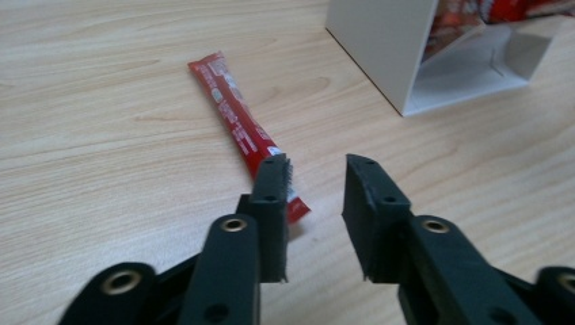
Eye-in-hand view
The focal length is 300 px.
Is there a white box in view? Yes or no? Yes.
Depth reading at the point at (38, 121) (cm)? 17.8 centimetres.
